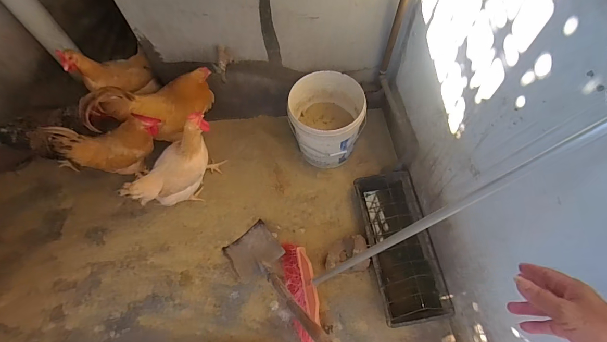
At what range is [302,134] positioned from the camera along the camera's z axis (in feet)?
4.238

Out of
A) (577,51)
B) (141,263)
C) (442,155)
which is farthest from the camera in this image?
(141,263)

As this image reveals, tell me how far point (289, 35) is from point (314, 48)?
4.61 inches

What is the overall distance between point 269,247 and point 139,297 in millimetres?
539

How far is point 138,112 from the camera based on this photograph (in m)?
1.253

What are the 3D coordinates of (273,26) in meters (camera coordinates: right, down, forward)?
(-0.107, -0.526, 1.176)

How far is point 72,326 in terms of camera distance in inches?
49.72

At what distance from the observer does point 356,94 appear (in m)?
1.350

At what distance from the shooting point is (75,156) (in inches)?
48.23

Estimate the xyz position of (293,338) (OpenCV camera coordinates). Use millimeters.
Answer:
(-34, 609, 1200)

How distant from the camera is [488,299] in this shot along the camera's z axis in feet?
2.938

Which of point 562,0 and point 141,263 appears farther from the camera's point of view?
point 141,263

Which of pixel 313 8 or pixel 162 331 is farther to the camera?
pixel 162 331

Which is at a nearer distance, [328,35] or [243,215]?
[328,35]

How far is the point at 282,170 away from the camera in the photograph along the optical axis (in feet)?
4.928

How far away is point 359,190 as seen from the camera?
4.495ft

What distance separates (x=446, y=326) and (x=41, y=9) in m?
2.085

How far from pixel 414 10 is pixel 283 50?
1.666 ft

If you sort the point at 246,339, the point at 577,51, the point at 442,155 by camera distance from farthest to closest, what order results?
the point at 246,339 > the point at 442,155 > the point at 577,51

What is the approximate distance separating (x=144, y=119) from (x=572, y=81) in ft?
3.797

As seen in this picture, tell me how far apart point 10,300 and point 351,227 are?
134.0 cm

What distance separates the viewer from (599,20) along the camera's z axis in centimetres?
47.4

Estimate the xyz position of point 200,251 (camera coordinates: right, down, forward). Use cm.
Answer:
(-42.1, 33.1, 137.4)
